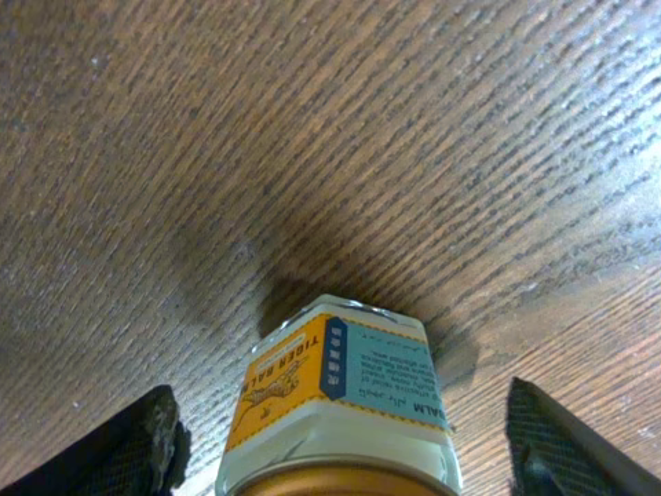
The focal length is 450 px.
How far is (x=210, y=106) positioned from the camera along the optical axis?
79 millimetres

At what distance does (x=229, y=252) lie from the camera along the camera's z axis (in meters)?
0.093

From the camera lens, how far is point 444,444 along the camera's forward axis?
68 mm

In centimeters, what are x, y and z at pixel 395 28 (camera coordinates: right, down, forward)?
(1.1, -3.6, 7.2)

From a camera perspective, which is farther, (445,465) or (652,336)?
(652,336)

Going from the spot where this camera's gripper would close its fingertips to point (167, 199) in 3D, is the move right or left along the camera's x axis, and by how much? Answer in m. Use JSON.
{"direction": "left", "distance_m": 0.031}

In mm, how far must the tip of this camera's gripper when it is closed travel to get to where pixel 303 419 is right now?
30

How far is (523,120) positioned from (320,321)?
2.04 inches

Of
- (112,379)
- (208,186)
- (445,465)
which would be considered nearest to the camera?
(445,465)

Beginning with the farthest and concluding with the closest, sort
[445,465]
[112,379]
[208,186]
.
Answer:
[112,379] → [208,186] → [445,465]

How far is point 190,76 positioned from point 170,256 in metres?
0.037

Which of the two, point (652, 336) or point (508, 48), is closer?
point (508, 48)

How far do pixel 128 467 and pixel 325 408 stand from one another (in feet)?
0.102

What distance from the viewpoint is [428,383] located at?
79mm

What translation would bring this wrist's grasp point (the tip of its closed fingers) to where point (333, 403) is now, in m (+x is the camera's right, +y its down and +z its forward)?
(0.002, -0.011, -0.027)

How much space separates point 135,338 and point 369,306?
56mm

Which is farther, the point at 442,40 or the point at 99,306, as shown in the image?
the point at 99,306

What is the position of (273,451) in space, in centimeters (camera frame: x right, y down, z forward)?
(-0.8, 3.0, 6.5)

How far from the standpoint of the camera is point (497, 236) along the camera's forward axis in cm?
8.9

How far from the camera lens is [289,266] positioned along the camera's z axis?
0.094 metres

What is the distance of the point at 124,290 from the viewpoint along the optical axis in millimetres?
99

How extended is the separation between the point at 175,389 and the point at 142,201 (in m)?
0.051

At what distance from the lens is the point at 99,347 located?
10.7 centimetres

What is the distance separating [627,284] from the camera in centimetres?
9.3

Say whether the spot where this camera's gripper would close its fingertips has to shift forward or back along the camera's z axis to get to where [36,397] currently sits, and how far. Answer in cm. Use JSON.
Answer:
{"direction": "forward", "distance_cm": 2.1}

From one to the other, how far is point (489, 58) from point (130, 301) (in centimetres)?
8.8

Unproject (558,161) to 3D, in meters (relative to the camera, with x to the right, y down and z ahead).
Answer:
(0.042, -0.016, 0.082)
